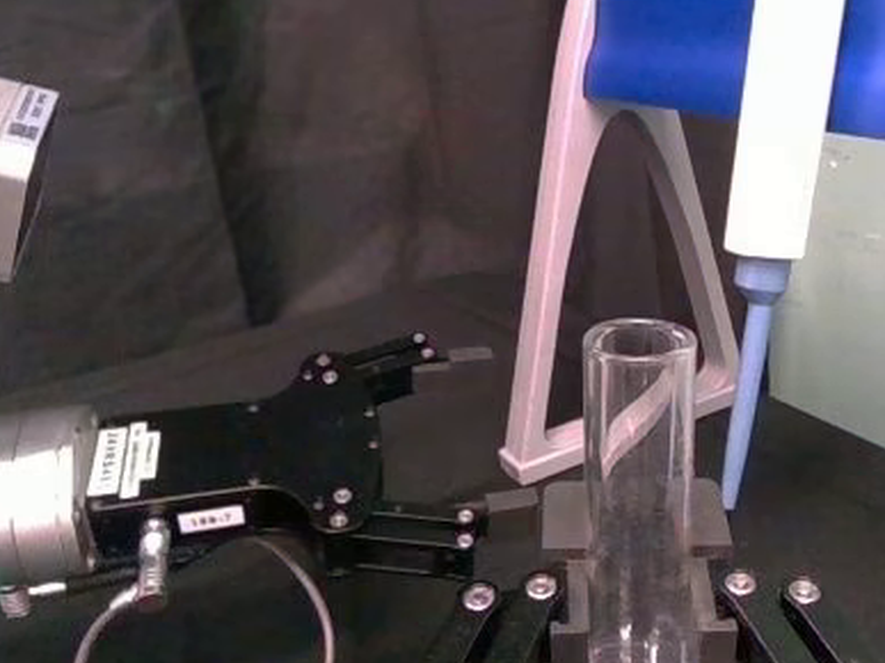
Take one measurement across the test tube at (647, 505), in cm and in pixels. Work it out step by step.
Physical size: about 1.6 cm
Opposite edges: (589, 506), (690, 505)
Size in the image = sqrt((690 - 589)^2 + (506 - 505)^2) = 101 px
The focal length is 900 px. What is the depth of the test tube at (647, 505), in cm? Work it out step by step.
Depth = focal length * physical size / size in the image = 900 * 1.6 / 101 = 14.3 cm
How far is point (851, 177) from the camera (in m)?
0.833
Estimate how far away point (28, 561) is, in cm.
28.5
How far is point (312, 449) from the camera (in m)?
0.321
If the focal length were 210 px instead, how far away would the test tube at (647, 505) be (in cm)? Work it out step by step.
Depth = focal length * physical size / size in the image = 210 * 1.6 / 101 = 3.3 cm
